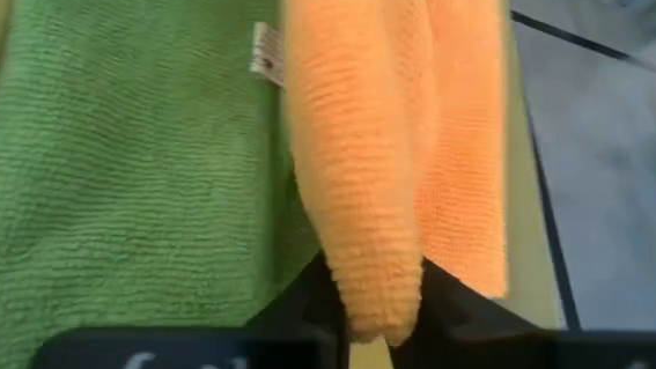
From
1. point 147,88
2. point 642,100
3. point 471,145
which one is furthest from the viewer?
point 642,100

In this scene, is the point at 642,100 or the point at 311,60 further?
the point at 642,100

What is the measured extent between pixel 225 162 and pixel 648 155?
2620 millimetres

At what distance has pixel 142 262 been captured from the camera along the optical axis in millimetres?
91

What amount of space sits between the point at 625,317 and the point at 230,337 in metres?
2.028

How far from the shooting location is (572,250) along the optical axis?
61.32 inches

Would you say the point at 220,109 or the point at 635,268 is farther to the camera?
the point at 635,268

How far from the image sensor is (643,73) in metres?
2.337

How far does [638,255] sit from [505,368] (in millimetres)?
2211

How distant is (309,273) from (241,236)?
0.103 feet

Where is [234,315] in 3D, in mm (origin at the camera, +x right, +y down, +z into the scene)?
(-24, 34, 97)

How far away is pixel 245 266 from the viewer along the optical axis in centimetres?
10.1

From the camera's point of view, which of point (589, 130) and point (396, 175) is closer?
point (396, 175)

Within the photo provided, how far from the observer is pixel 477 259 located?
0.132 metres

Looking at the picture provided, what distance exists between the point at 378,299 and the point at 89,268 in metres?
0.067

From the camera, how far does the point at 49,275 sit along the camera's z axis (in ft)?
0.272

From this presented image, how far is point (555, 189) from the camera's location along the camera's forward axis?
164.3 cm

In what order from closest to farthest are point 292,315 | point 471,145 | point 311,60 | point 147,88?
point 292,315 → point 311,60 → point 147,88 → point 471,145

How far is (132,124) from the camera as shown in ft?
0.339

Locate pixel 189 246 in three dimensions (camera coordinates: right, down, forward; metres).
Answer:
(-0.036, 0.016, 0.096)

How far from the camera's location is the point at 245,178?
11.0 cm

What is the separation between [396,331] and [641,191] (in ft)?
7.920

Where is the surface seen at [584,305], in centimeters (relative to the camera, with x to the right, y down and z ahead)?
(101.9, 48.2, 148.0)
